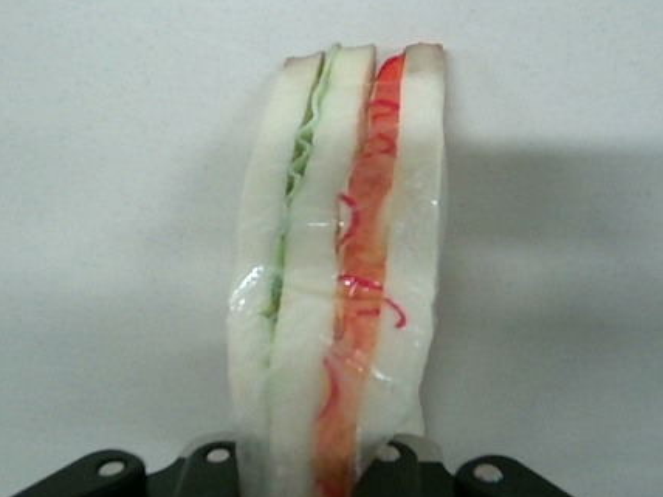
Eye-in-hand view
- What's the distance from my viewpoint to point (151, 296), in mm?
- around 213 millimeters
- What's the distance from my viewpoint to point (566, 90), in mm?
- around 175 millimeters
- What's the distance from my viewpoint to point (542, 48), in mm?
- around 172 millimeters
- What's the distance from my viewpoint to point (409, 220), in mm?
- around 138 millimeters
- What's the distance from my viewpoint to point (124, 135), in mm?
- around 196 millimeters
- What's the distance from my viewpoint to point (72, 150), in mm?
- around 200 millimeters
